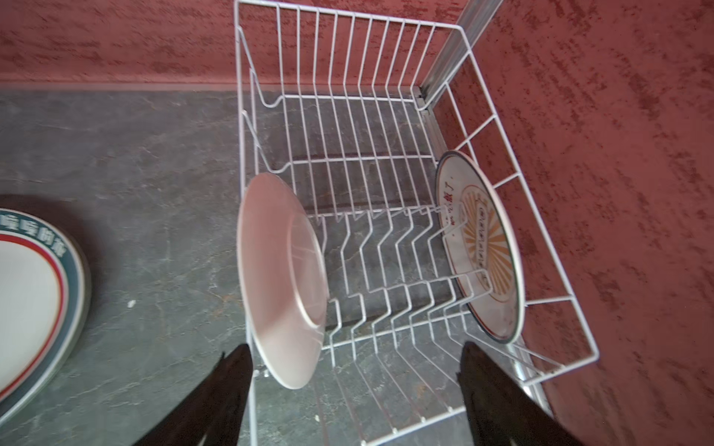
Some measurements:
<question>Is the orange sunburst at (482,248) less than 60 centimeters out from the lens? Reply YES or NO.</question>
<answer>YES.</answer>
